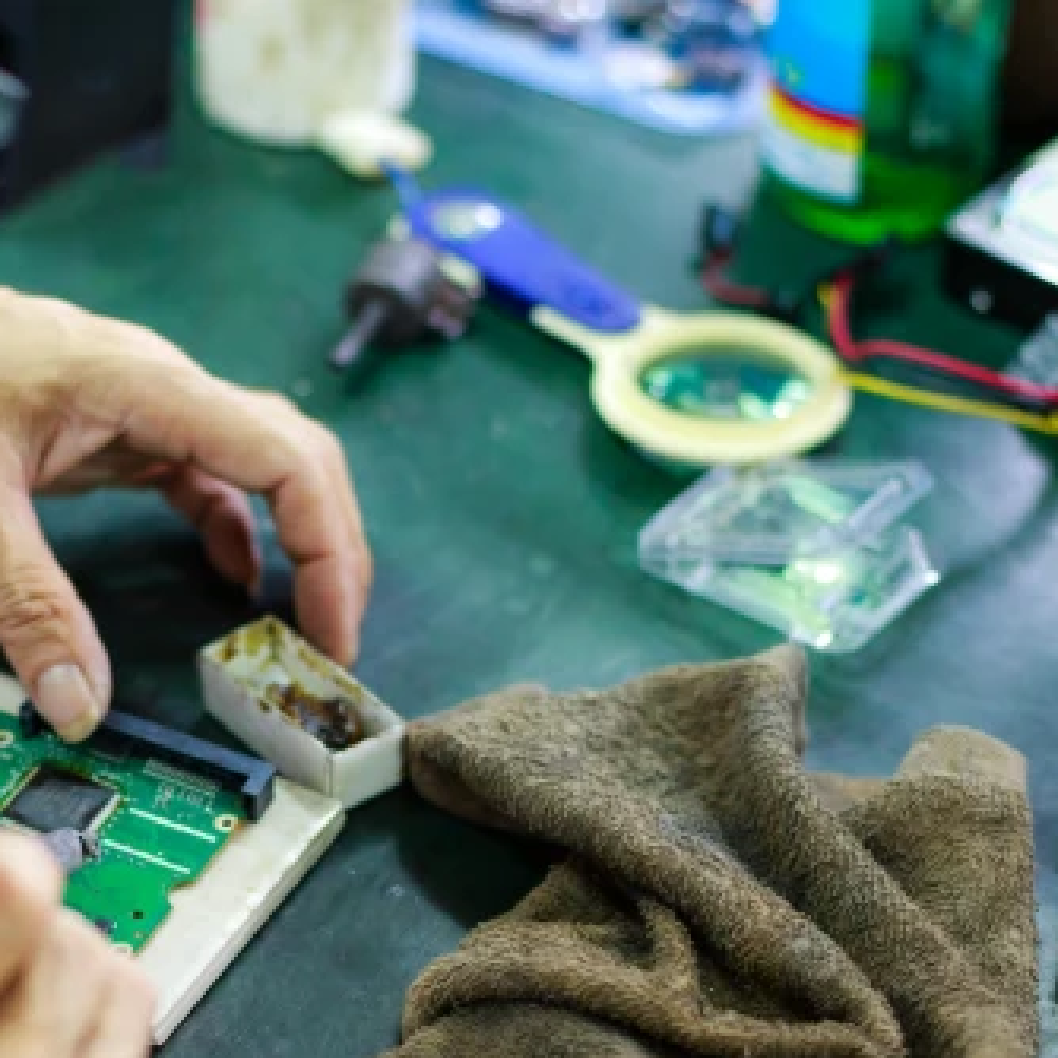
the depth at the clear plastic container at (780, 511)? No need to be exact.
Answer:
Its depth is about 80 cm.
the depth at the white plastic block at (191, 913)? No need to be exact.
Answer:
Its depth is about 68 cm.
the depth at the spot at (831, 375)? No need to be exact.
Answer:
Its depth is about 83 cm.
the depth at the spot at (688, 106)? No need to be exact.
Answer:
Its depth is about 99 cm.
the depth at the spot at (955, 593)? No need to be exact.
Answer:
Its depth is about 78 cm.
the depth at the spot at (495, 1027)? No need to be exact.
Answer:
Its depth is about 65 cm.
